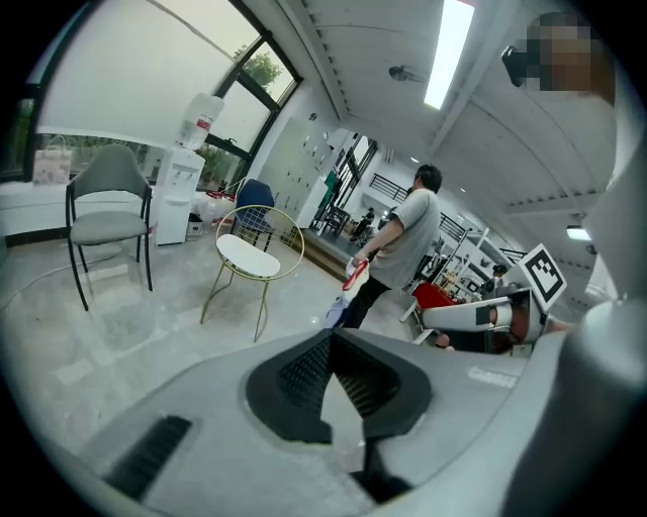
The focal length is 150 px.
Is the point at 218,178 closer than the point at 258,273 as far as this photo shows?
No

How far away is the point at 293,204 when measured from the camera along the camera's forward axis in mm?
2468

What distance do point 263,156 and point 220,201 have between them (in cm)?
98.1

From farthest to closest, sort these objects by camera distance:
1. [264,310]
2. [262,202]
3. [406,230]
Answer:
[262,202] → [264,310] → [406,230]

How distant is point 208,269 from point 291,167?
1621mm

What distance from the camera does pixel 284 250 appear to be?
2398mm

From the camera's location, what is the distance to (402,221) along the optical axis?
33.00 inches

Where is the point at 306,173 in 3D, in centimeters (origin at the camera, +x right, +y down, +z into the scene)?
(-30.8, -131.5, 223.7)

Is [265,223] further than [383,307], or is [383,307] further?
[383,307]

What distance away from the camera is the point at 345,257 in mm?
3075

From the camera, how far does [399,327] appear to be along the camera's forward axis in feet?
6.69

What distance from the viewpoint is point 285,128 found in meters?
1.77

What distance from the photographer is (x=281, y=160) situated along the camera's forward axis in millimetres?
1854

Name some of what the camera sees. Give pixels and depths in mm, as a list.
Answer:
- cushion (249,257): 851 mm

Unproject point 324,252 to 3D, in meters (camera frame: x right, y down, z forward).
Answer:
(-0.042, -0.057, 2.884)

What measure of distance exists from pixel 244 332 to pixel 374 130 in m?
3.70

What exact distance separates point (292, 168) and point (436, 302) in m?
2.54

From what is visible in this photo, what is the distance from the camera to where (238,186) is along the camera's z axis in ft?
6.80
